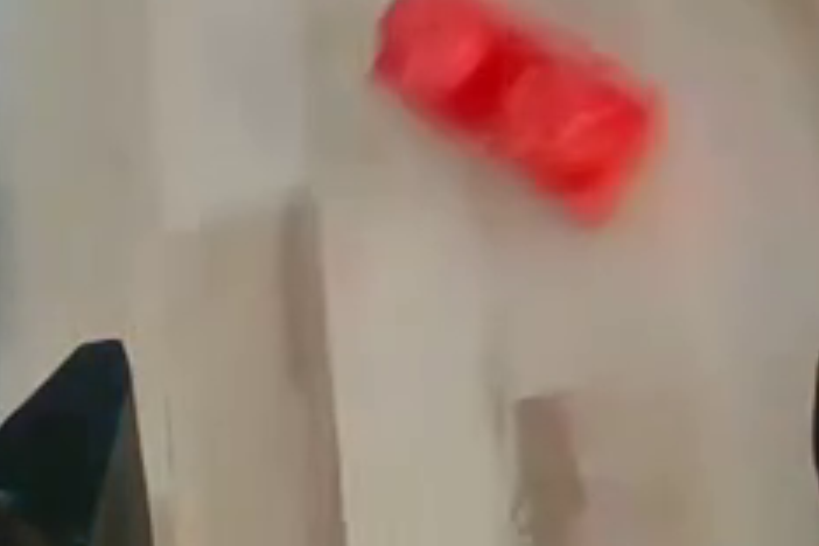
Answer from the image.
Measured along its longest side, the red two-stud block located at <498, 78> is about 6.6 cm.
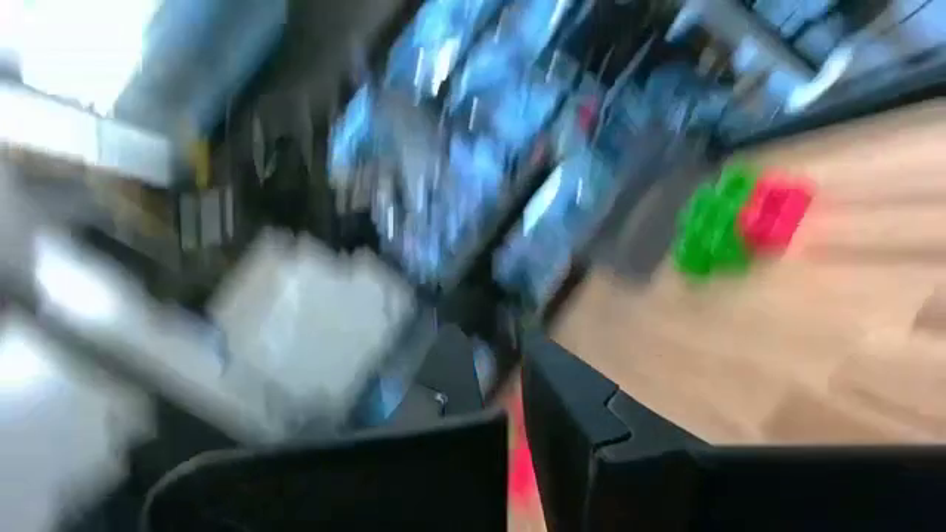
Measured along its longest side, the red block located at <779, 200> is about 6.8 cm.
